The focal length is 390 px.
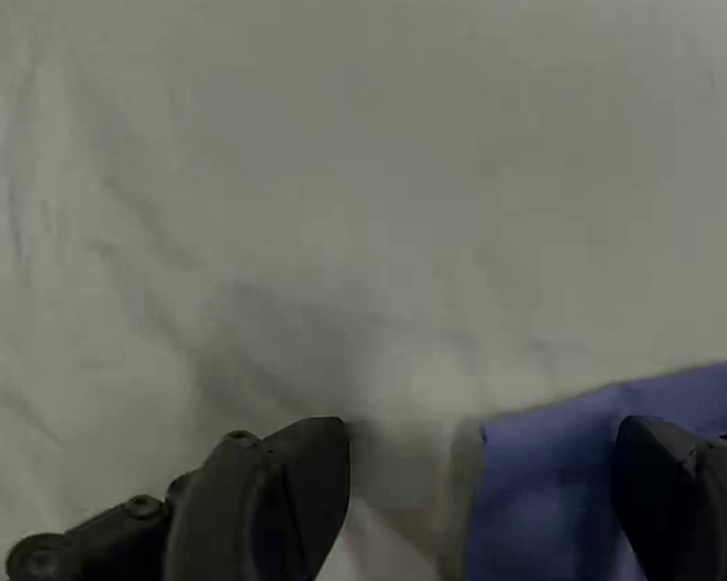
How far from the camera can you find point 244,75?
172 millimetres

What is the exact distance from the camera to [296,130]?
16.4cm

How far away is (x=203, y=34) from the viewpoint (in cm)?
18.1

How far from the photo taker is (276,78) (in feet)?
0.55

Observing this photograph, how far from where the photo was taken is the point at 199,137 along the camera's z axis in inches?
6.72

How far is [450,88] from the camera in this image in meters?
0.16

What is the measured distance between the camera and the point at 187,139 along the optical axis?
0.564 ft

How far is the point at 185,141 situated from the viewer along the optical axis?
0.17 meters

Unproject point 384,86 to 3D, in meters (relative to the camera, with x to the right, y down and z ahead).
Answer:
(0.006, -0.091, 0.161)

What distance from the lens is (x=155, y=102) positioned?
0.587 feet
